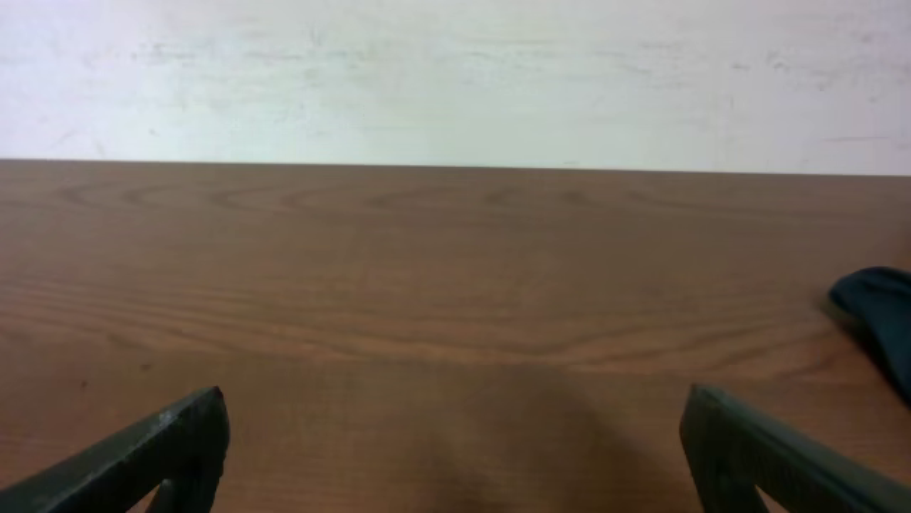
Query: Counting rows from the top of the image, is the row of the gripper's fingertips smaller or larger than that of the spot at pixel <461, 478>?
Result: smaller
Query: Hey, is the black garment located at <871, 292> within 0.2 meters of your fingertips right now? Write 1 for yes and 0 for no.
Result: 0
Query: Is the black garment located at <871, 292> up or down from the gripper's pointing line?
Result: down
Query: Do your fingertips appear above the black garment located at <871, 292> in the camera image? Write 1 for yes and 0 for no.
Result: 0
